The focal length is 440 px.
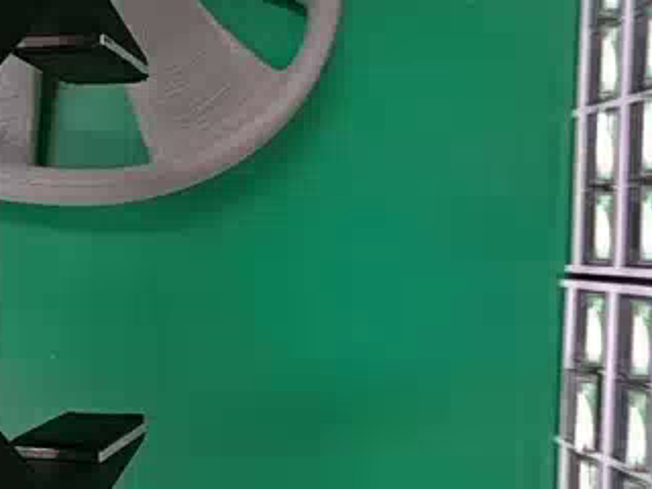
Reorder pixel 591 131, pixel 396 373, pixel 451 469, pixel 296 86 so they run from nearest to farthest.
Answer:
pixel 296 86, pixel 396 373, pixel 451 469, pixel 591 131

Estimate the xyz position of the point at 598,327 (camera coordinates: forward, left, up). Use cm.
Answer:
(39.3, -25.7, -7.8)

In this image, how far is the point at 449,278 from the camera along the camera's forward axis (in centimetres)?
36.7

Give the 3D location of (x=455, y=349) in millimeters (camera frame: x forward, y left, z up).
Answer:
(371, -112, -91)

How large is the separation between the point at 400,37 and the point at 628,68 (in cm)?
22.5

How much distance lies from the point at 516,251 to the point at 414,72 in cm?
18.8

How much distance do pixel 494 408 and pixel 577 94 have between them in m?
0.33

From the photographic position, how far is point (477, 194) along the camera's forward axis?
1.248ft

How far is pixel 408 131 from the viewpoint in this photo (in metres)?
0.35

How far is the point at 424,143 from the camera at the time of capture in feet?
1.17

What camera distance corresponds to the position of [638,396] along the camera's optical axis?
354 millimetres

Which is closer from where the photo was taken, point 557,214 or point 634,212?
point 634,212

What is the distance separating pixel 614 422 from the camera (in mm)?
374

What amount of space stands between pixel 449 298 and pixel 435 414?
9.9cm

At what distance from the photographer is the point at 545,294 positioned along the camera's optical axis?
0.42m

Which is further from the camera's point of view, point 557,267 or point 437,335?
point 557,267

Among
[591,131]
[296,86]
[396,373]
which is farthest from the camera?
[591,131]

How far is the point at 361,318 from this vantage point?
1.110 ft

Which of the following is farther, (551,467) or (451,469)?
(551,467)

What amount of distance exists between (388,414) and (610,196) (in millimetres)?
288

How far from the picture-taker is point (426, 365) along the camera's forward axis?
0.36 m

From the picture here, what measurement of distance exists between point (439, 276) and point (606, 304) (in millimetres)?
172

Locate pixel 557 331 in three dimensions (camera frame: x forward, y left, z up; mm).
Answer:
(426, -235, -88)
